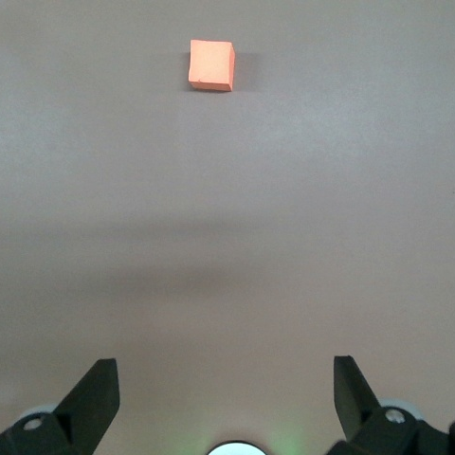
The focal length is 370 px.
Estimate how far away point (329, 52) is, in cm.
59.2
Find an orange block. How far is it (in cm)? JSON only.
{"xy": [211, 57], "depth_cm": 56.6}
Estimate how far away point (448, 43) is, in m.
0.582
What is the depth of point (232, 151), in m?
0.623
